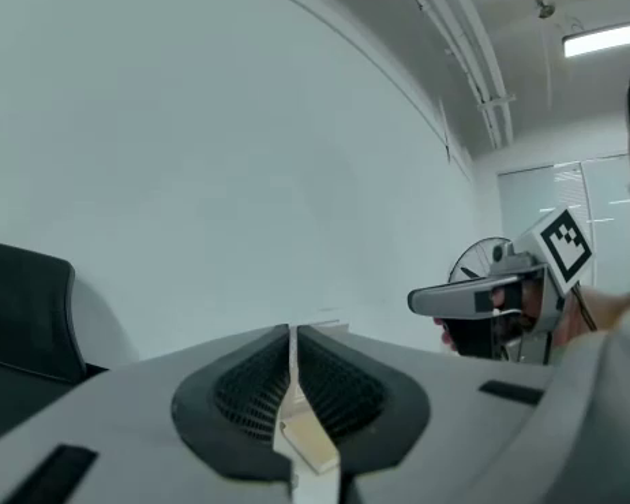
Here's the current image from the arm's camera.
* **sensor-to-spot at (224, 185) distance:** 0.38 m
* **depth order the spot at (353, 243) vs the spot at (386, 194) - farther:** the spot at (386, 194)
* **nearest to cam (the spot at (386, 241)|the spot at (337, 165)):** the spot at (337, 165)
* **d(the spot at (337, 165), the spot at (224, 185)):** 0.35 m
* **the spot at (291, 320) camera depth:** 0.50 m
